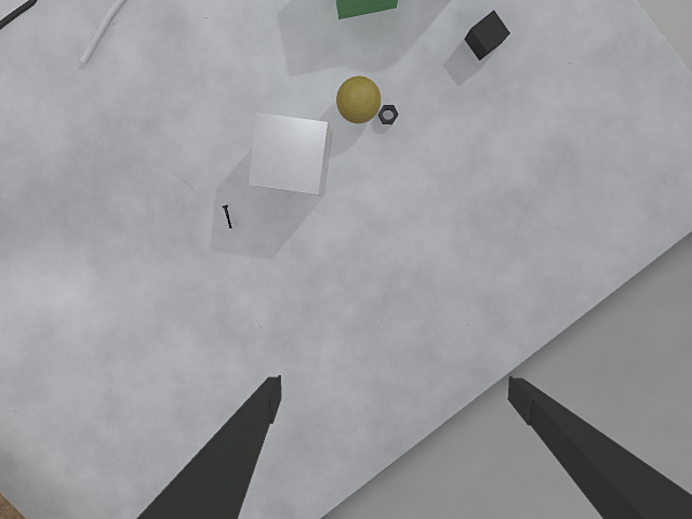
- Find the depth of the bolt at (227, 215). No need to be exact.
- 0.41 m
- If I'm looking through this camera, how far away is the ball at (358, 100)? No need to be exact.
- 0.36 m
- In three-dimensional space, how far apart are the block at (487, 35) and the bolt at (227, 215)? No need to be exact.
- 0.28 m
- What is the depth value of the nut at (388, 108)? No need to be exact.
- 0.39 m
